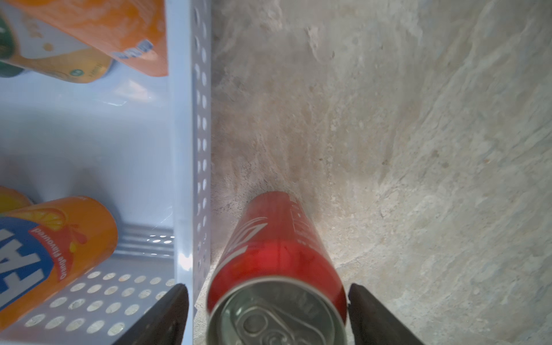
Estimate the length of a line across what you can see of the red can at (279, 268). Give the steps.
Actual size: about 5.1 cm
Opposite edges: (216, 268), (333, 268)
Size in the image = 333 - 216 = 117 px
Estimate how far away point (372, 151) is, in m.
0.170
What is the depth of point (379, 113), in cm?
16.4
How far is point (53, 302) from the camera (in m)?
0.154
